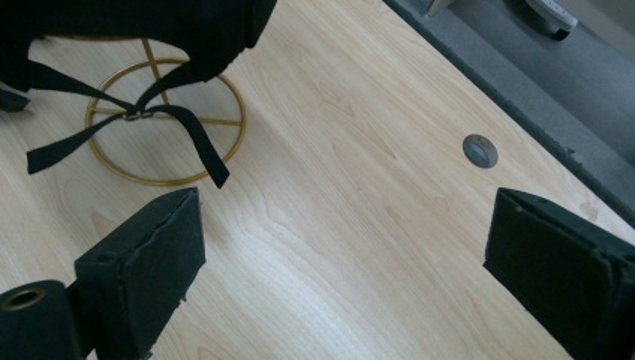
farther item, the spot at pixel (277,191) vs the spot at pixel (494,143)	The spot at pixel (494,143).
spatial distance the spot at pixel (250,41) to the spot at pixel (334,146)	18.1 cm.
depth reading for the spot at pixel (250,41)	21.1 cm.
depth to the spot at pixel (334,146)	37.2 cm.
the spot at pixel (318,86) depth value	40.1 cm.
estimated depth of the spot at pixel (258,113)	37.0 cm.
